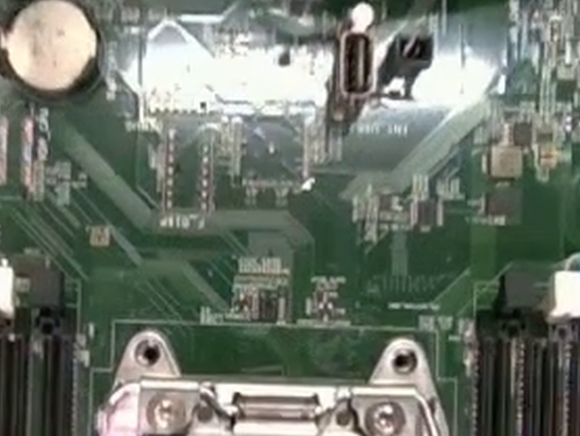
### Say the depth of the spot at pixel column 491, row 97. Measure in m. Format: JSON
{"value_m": 0.193}

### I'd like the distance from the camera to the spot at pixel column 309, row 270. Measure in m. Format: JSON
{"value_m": 0.183}

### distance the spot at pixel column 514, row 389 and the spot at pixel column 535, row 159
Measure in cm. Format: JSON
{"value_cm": 5.1}

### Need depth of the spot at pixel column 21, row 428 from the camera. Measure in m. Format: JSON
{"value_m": 0.170}

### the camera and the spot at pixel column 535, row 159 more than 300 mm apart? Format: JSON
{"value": false}

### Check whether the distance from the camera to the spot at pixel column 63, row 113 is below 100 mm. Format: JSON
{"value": false}

